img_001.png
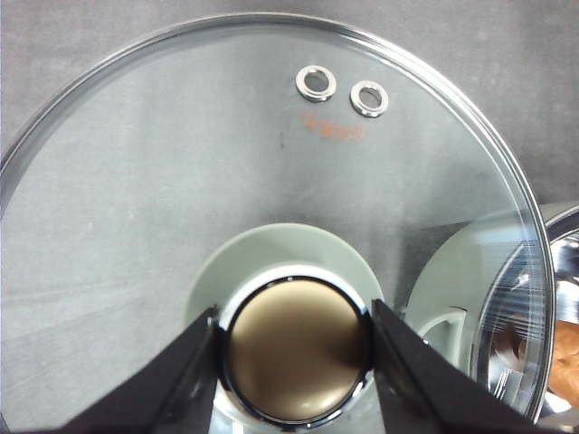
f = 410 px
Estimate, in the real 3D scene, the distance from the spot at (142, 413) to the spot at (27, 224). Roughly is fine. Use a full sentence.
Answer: The distance separating the spot at (142, 413) and the spot at (27, 224) is roughly 38 cm.
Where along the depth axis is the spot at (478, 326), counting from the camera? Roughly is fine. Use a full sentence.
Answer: The spot at (478, 326) appears at a camera distance of 26 cm.
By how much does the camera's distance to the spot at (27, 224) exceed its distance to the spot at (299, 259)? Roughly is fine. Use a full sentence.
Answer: How much farther the spot at (27, 224) is than the spot at (299, 259) from the camera: 26 cm.
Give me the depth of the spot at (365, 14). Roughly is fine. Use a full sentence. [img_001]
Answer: The depth of the spot at (365, 14) is 43 cm.
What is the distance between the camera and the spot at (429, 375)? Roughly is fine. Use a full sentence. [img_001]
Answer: The range from the camera to the spot at (429, 375) is 7 cm.
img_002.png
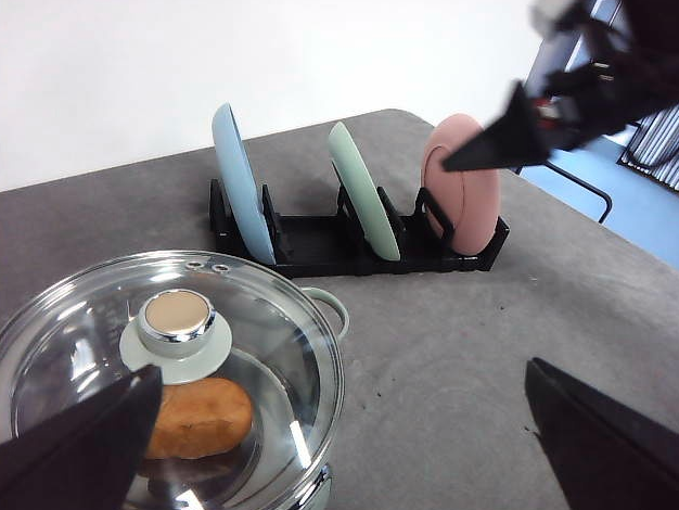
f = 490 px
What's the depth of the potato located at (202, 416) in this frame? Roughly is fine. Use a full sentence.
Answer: Seen from the camera, the potato located at (202, 416) lies at a depth of 37 cm.
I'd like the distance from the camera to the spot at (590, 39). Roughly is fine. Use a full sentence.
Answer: The spot at (590, 39) lies at roughly 36 cm from the camera.
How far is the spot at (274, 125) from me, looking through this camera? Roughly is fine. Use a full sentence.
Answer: The distance between the camera and the spot at (274, 125) comes out to 97 cm.
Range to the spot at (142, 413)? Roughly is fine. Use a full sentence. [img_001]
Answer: The z-distance from the camera to the spot at (142, 413) is 6 cm.
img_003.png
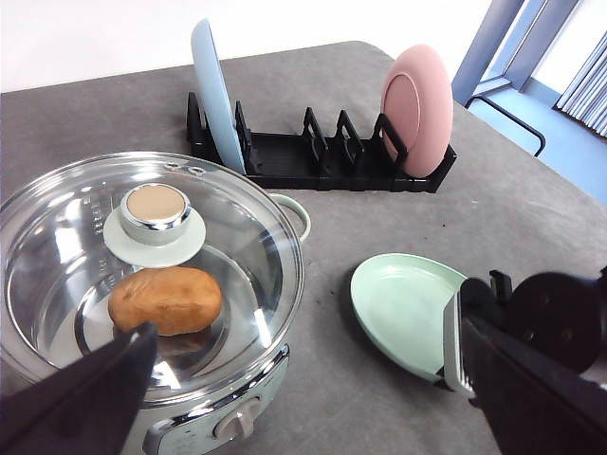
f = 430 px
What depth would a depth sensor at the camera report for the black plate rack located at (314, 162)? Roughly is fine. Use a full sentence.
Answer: The distance between the camera and the black plate rack located at (314, 162) comes out to 70 cm.
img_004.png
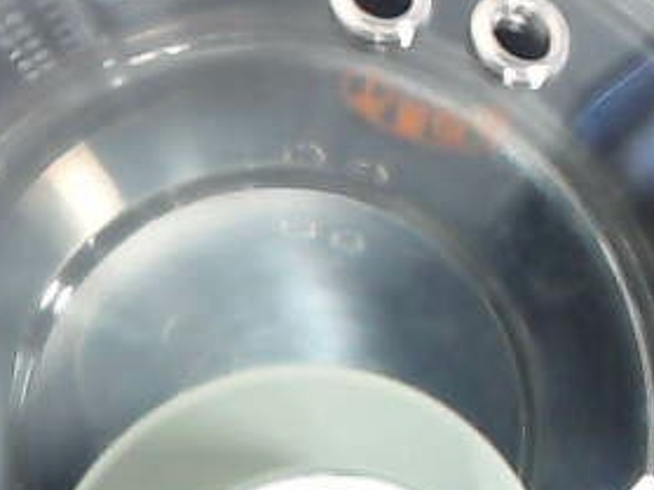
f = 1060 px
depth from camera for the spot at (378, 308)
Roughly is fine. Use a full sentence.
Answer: The distance between the camera and the spot at (378, 308) comes out to 27 cm.
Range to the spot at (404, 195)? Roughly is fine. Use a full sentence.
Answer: The spot at (404, 195) appears at a camera distance of 26 cm.
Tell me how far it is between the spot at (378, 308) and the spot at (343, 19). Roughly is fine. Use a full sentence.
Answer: In the real scene, the spot at (378, 308) and the spot at (343, 19) are separated by 8 cm, point to point.
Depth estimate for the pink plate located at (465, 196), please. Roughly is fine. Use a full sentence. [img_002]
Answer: The pink plate located at (465, 196) has a depth from the camera of 64 cm.
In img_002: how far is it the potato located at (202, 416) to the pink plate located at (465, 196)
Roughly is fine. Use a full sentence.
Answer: A string stretched from the potato located at (202, 416) to the pink plate located at (465, 196) would measure 42 cm.
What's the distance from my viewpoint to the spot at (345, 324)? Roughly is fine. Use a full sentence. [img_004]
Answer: From the lens, the spot at (345, 324) is about 27 cm away.
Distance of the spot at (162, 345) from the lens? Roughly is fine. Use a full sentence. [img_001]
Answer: The spot at (162, 345) sits 37 cm from the camera.
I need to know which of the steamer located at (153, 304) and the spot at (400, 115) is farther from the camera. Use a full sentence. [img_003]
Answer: Depth comparison of the steamer located at (153, 304) and the spot at (400, 115): the farther is the spot at (400, 115).
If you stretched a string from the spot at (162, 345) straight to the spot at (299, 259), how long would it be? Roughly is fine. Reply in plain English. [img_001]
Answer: Straight-line distance, the spot at (162, 345) to the spot at (299, 259): 30 cm.
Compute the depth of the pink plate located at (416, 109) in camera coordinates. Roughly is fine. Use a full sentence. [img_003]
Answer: From the lens, the pink plate located at (416, 109) is about 62 cm away.
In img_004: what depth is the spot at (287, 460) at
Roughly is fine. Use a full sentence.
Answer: The range from the camera to the spot at (287, 460) is 12 cm.
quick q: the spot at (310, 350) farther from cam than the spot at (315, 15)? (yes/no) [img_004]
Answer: yes
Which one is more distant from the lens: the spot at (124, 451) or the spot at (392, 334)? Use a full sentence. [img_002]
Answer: Of the two, the spot at (124, 451) and the spot at (392, 334), the farther is the spot at (392, 334).
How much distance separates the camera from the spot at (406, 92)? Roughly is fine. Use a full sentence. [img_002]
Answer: Seen from the camera, the spot at (406, 92) lies at a depth of 121 cm.
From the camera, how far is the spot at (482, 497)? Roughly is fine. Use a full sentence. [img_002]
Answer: The distance between the camera and the spot at (482, 497) comes out to 47 cm.
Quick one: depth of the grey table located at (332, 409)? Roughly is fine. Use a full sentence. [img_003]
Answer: The camera is separated from the grey table located at (332, 409) by 44 cm.
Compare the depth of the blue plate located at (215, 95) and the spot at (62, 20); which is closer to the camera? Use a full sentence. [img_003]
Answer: Between the blue plate located at (215, 95) and the spot at (62, 20), the one more in the foreground is the blue plate located at (215, 95).
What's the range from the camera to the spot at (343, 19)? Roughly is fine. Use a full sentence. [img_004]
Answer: The spot at (343, 19) has a depth from the camera of 21 cm.
